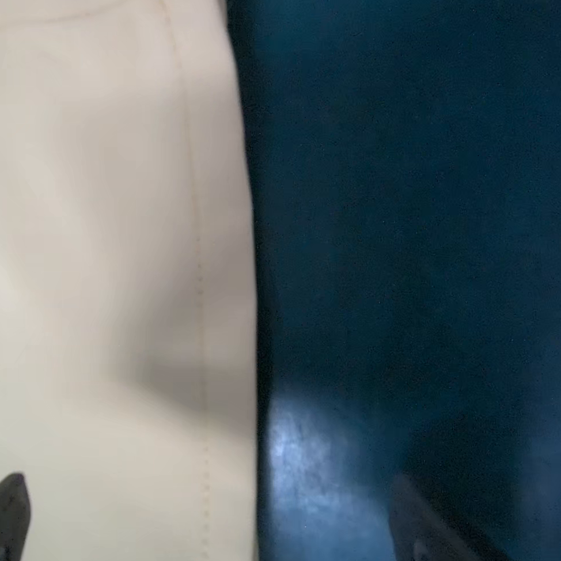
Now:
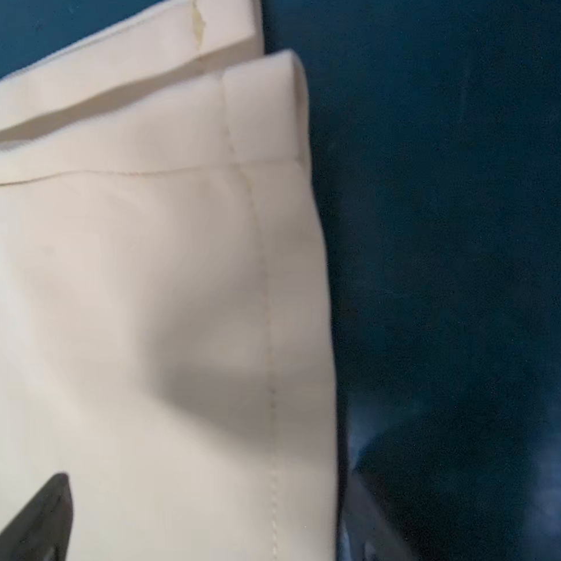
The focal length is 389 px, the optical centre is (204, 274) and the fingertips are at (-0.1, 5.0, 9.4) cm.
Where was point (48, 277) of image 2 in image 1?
out of view
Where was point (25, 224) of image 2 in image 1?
out of view
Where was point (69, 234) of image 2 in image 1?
[5, 107]
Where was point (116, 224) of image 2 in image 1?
[48, 85]
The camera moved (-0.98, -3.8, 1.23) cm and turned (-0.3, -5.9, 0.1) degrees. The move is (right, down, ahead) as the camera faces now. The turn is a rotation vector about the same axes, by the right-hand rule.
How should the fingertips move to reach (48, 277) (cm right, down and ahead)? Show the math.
Match in image 1: out of view, so can't triangulate
Depth ≈ 11.9 cm
Right of the camera = (x - centre x) · depth / focal length = (48 - 204) · 11.9 / 389 = -4.8 cm
Down from the camera = (y - centre y) · depth / focal length = (277 - 274) · 11.9 / 389 = 0.1 cm
Offset = (right, down, depth) - fingertips = (-4.8, 0.1, 11.9) - (-0.1, 5.0, 9.4) = (-4.7, -4.9, 2.5) cm
Between the fingers? no
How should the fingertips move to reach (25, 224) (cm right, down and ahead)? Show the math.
Match in image 1: out of view, so can't triangulate
Depth ≈ 11.9 cm
Right of the camera = (x - centre x) · depth / focal length = (25 - 204) · 11.9 / 389 = -5.5 cm
Down from the camera = (y - centre y) · depth / focal length = (224 - 274) · 11.9 / 389 = -1.5 cm
Offset = (right, down, depth) - fingertips = (-5.5, -1.5, 11.9) - (-0.1, 5.0, 9.4) = (-5.4, -6.5, 2.5) cm
Between the fingers? no
